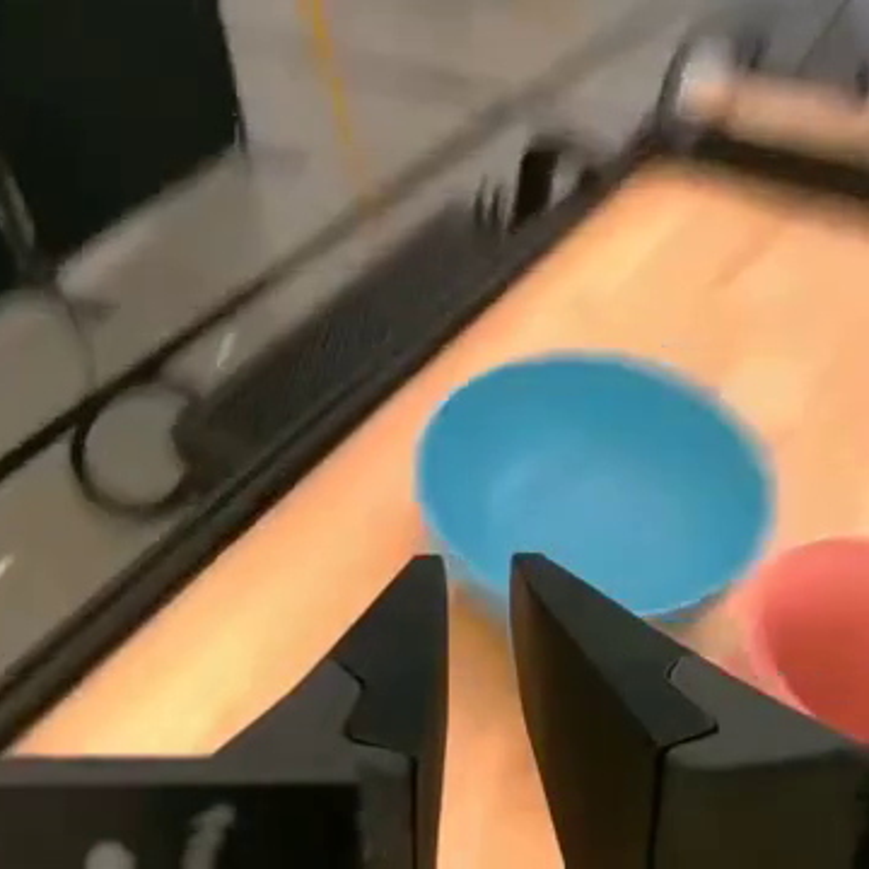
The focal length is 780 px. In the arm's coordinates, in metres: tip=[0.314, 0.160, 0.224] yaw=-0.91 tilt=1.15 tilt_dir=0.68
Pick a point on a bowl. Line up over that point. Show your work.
Bowl: pixel (597, 486)
Where the gripper would land: below the image
Error right in the image ≈ 0.079 m
Error up in the image ≈ 0.198 m
Image right, in the arm's axes = (cos(yaw), sin(yaw)) = (cos(-0.91), sin(-0.91)) = (0.614, -0.790)
Image up, in the arm's axes = (-sin(yaw), cos(yaw)) = (0.790, 0.614)
Move = error right × image right + error up × image up = 0.079 × (0.614, -0.790) + 0.198 × (0.790, 0.614) = (0.205, 0.059) m
New position = tip + move = (0.314, 0.160) + (0.205, 0.059) = (0.519, 0.219) m
Distance to move = √(0.205² + 0.059²) = 0.213 m
Lined up before the move (within 0.02 m)? 0.213 ≥ 0.02, so no
